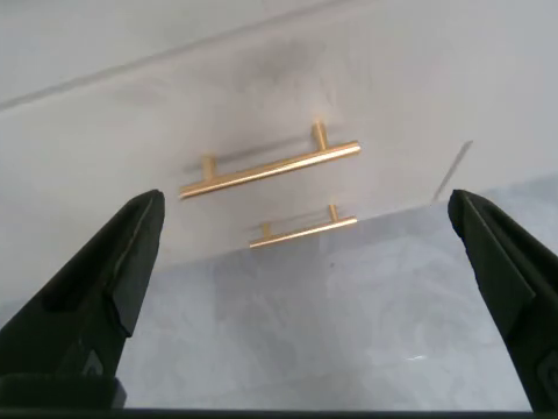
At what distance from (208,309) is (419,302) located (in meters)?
0.41

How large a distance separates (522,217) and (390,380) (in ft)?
1.24

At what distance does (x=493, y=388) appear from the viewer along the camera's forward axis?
2.052 ft

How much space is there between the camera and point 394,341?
2.187 ft

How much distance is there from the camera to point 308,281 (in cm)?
73.3

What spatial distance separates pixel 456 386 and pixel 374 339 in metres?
0.15

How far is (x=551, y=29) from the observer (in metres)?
0.23

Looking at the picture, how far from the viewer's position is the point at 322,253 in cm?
74.2

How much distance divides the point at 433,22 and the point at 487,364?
2.031 ft

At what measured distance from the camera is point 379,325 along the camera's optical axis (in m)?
0.68

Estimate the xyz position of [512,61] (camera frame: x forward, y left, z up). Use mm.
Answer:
(257, -161, 103)

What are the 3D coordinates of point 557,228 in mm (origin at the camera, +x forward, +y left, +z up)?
(662, -495, -34)

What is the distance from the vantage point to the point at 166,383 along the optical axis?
73.5 cm

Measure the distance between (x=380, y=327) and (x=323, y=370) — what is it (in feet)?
0.42

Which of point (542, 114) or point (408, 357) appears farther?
point (408, 357)

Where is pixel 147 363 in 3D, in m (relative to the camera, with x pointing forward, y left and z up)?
(0.756, 0.265, -0.309)

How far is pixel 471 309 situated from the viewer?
65.4 centimetres

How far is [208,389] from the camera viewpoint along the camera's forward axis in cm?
71.4

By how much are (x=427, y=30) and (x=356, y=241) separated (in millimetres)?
550

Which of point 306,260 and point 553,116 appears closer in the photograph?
point 553,116
